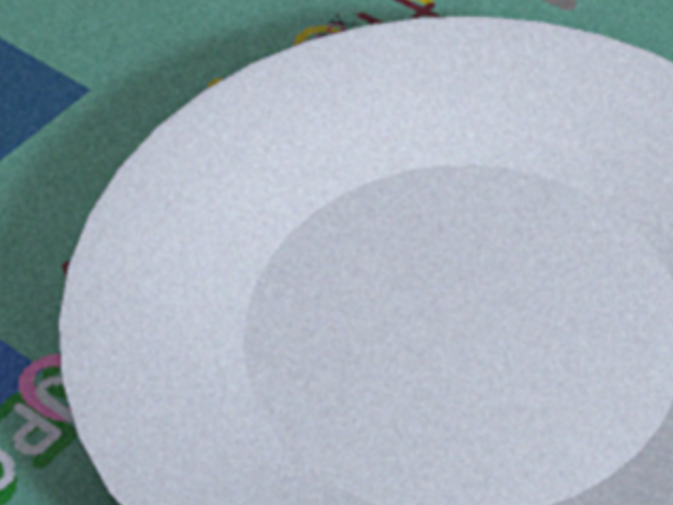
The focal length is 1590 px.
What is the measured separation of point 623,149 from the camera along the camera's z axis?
18.20 inches

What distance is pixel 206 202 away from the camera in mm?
455

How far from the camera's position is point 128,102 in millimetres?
502

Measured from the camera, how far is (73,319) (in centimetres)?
41.8

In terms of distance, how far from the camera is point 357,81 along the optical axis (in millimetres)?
478

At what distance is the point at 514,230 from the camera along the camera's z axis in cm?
45.3

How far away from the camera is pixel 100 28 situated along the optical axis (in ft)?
1.722

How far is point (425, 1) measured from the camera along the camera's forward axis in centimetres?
52.5

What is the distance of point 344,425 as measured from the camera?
0.414 metres
